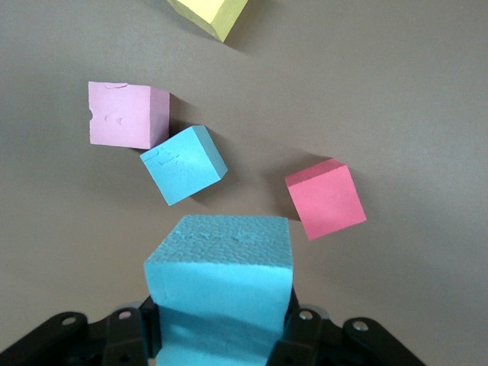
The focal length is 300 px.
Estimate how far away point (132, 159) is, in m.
0.355
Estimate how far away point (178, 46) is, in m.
0.323
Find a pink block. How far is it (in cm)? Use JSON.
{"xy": [322, 190], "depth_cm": 28.2}
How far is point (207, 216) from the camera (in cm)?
16.2
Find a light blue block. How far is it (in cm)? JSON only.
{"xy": [185, 164], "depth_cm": 29.0}
